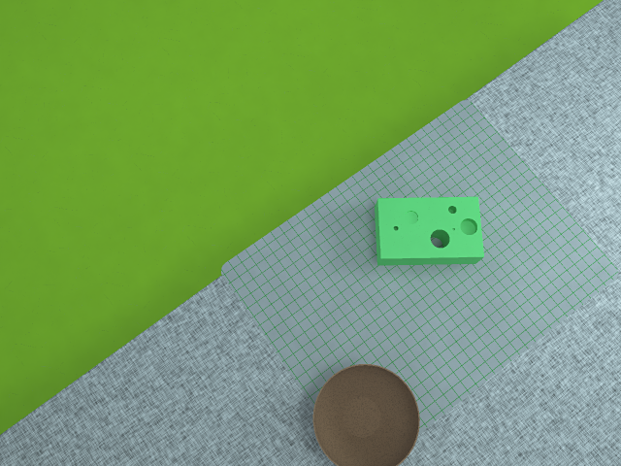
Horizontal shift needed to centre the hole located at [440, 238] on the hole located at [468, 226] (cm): 6cm
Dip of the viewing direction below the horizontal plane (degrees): 74°
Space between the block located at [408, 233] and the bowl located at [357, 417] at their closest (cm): 19cm
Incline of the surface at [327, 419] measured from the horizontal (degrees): 48°
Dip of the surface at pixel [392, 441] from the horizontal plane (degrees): 49°
